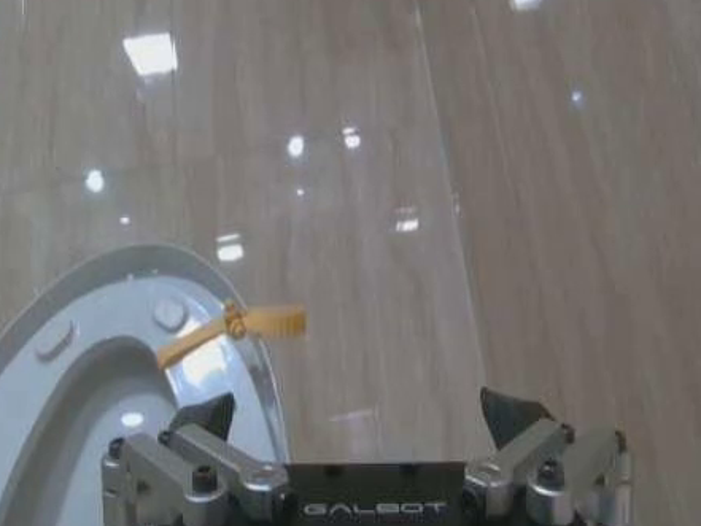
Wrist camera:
Query: Report the depth value at the spot at pixel <69, 129>.
Result: 910 millimeters
Query: is the spot at pixel <355, 413> closer than 2000 millimeters to the camera
Result: yes
Query: How much distance separates the camera from the spot at pixel <189, 371>?
Result: 498 millimeters
